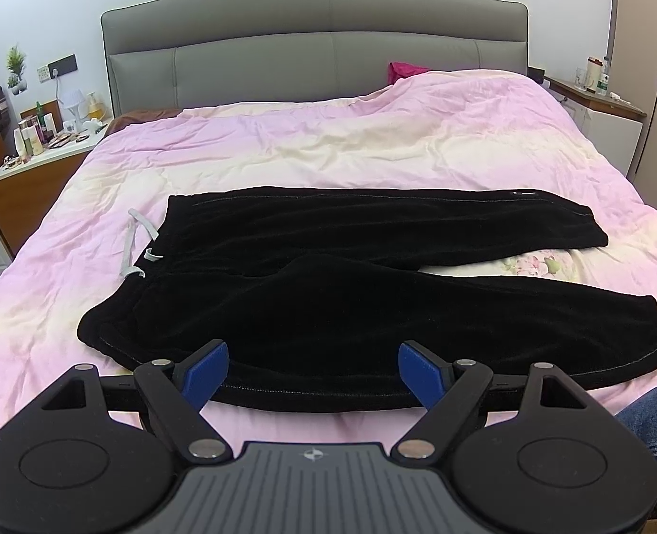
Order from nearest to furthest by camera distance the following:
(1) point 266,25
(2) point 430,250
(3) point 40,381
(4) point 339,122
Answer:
(3) point 40,381, (2) point 430,250, (4) point 339,122, (1) point 266,25

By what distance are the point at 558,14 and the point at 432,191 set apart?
159.8 centimetres

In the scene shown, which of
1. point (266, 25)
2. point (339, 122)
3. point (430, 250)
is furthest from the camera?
point (266, 25)

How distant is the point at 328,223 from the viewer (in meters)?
0.583

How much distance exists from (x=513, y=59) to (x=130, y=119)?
5.236ft

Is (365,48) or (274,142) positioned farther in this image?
(365,48)

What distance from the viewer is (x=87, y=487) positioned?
1.65 inches

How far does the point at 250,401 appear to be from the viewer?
35.7cm

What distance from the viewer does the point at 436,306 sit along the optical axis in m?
0.448

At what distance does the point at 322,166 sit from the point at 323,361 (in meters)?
0.473

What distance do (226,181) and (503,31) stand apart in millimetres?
1392

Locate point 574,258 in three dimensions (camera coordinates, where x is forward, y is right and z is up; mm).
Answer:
(525, 439, 13)

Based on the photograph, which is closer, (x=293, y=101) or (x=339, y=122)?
(x=339, y=122)

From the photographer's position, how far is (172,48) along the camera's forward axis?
1.079 metres

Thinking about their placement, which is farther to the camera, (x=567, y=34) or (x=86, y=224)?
(x=567, y=34)

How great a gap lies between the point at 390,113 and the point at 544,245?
20.31 inches

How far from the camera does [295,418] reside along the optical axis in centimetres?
35.2

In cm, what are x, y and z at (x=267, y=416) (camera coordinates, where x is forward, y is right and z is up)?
(35.3, -6.3, -15.9)

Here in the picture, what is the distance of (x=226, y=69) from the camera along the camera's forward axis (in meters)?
1.131

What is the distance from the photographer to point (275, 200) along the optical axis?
2.073ft

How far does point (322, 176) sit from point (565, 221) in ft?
1.664

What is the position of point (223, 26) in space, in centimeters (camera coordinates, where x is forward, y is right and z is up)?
(106.8, -38.7, 89.8)

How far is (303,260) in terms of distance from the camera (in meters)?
0.475
